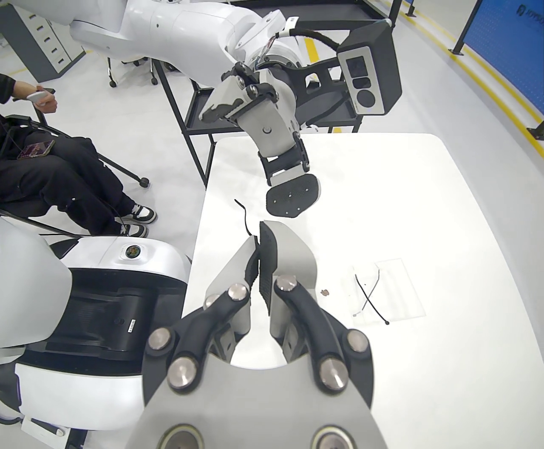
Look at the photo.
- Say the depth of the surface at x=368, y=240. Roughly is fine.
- It's about 39 centimeters away.
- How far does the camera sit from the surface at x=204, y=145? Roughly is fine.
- I'd estimate 127 centimeters.
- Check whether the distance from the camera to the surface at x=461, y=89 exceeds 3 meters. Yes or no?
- No
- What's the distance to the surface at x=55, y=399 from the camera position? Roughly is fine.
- Maybe 45 centimeters.
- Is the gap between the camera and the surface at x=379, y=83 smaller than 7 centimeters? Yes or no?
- No
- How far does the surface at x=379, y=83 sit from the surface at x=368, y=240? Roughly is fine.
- 29 centimeters
